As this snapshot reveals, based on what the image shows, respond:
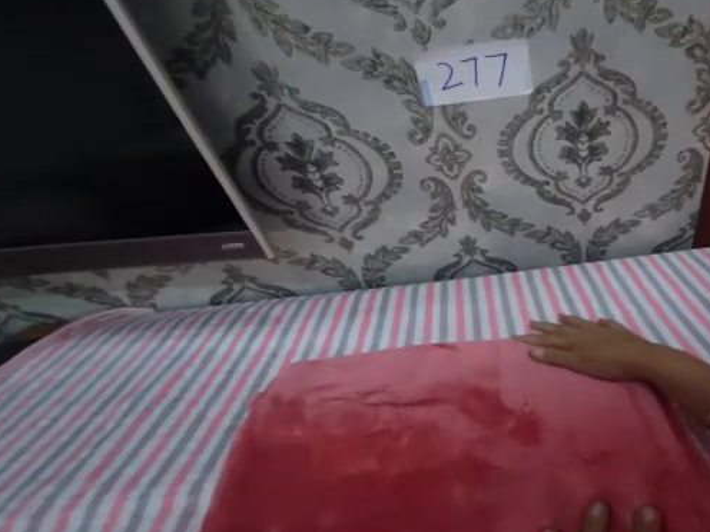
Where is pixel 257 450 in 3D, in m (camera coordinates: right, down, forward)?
(-0.069, 0.186, 0.394)

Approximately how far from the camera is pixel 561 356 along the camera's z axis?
406 mm

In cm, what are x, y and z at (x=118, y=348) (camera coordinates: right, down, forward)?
(-29.7, 14.5, 74.0)

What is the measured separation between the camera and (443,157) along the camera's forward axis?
0.585 m

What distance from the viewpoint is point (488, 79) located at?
0.511 meters

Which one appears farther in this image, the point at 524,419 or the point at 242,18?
the point at 242,18

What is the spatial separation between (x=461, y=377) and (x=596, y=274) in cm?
31.3

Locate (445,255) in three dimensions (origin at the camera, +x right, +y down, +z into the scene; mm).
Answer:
(138, -21, 698)

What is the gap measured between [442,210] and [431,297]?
16.1 cm

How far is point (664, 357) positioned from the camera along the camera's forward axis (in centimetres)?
33.5

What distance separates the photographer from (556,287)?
58.1cm

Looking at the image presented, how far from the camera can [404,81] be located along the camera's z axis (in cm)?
53.2

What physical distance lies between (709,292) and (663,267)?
85 millimetres

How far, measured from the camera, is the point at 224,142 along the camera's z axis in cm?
62.8

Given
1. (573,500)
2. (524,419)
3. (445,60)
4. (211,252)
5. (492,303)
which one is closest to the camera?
(573,500)

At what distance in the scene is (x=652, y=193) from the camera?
1.869ft

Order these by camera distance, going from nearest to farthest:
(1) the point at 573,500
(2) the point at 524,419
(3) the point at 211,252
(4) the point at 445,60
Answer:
1. (1) the point at 573,500
2. (2) the point at 524,419
3. (4) the point at 445,60
4. (3) the point at 211,252

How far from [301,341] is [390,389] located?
23.0 centimetres

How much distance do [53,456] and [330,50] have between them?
0.608m

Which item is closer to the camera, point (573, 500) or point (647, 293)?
point (573, 500)

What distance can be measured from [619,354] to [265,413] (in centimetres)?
31.5

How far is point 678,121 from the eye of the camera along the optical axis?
1.621 feet
